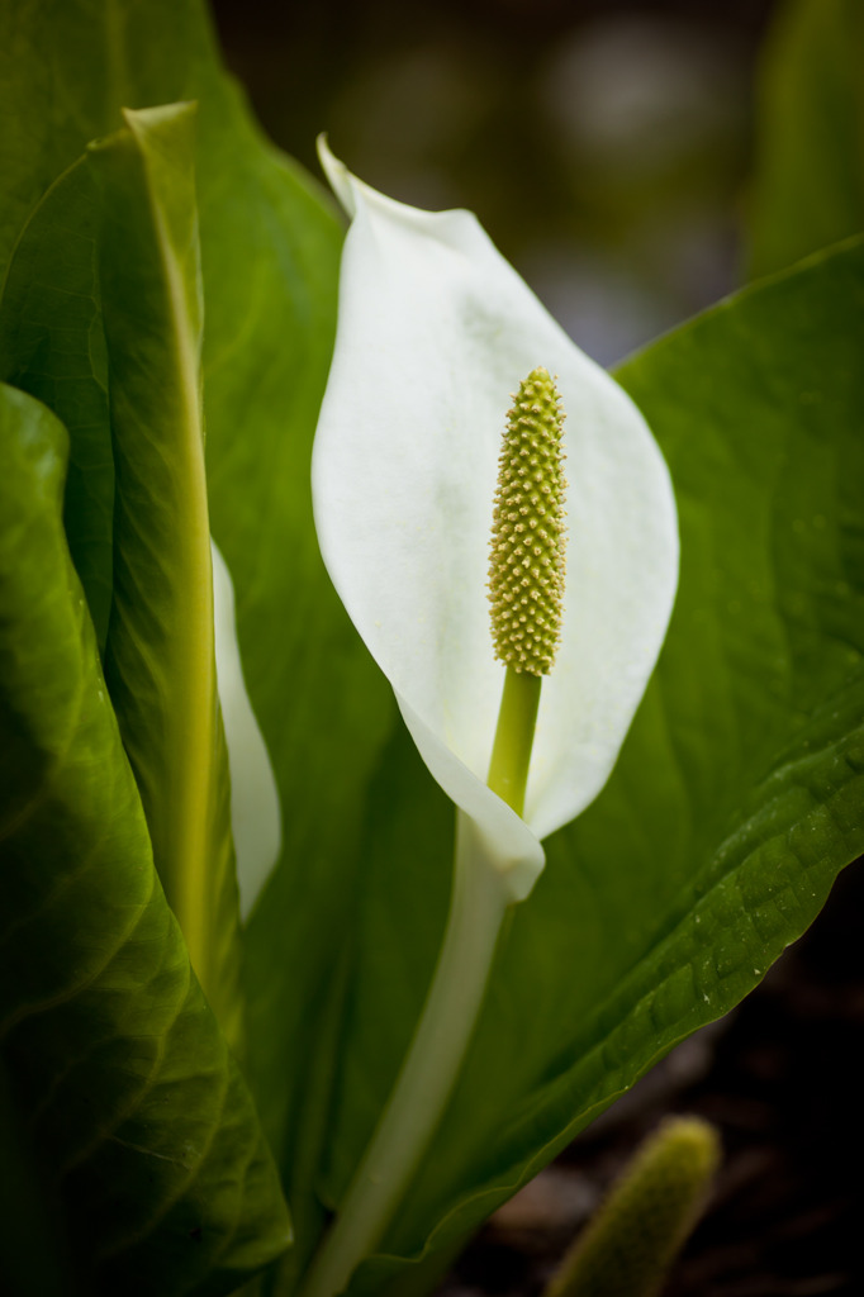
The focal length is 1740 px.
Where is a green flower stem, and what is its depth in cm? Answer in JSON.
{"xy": [514, 737], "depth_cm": 25.1}
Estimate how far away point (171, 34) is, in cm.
28.5
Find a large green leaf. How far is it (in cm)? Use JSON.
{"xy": [675, 789], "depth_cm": 29.9}
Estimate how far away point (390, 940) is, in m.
0.320
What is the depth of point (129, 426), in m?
0.216
